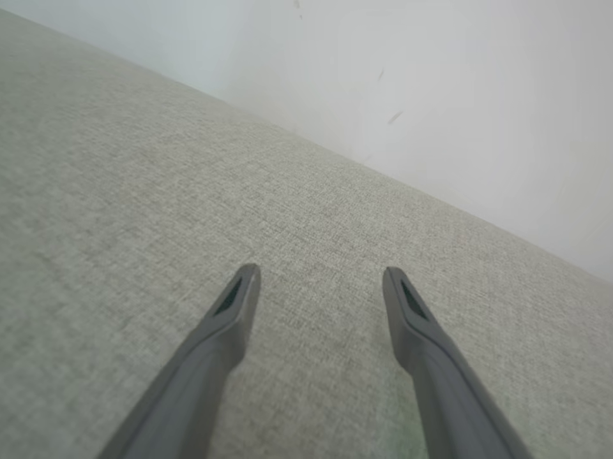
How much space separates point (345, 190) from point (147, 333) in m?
0.112

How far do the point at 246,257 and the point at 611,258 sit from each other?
0.840 ft

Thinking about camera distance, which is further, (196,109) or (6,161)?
(196,109)

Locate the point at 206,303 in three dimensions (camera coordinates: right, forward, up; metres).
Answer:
(-0.028, 0.092, -0.021)

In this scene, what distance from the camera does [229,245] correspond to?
0.363ft

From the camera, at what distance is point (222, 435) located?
71 millimetres

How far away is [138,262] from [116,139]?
7.9cm

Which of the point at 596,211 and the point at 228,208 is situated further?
the point at 596,211

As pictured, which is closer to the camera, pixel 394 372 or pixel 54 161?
pixel 394 372

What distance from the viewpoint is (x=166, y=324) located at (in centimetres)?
8.5

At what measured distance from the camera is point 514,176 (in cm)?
22.7

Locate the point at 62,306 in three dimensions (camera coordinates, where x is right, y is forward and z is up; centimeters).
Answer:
(-6.2, 8.3, -2.0)

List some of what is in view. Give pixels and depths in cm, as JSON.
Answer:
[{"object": "pale wall", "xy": [490, 96], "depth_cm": 21.1}]

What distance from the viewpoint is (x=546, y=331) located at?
0.121 meters

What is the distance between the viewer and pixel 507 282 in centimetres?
14.0

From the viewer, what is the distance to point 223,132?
0.579 ft

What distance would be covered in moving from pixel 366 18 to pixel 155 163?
185 millimetres

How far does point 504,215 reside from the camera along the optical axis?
0.230m
